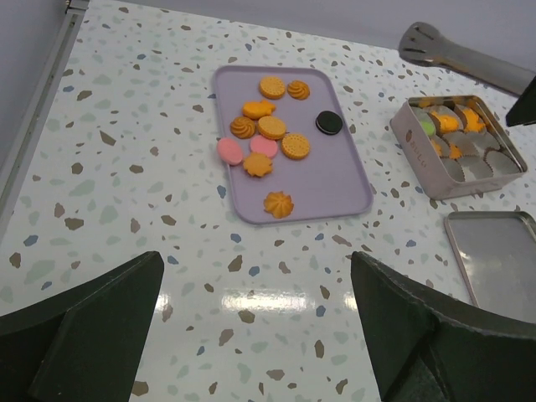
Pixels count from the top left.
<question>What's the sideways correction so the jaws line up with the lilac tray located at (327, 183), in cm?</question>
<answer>9.5 cm right</answer>
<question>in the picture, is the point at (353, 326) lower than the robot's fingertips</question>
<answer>yes</answer>
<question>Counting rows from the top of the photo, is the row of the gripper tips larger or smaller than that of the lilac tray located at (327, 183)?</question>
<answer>larger</answer>
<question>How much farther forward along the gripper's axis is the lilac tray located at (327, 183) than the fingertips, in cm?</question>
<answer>28.5 cm</answer>
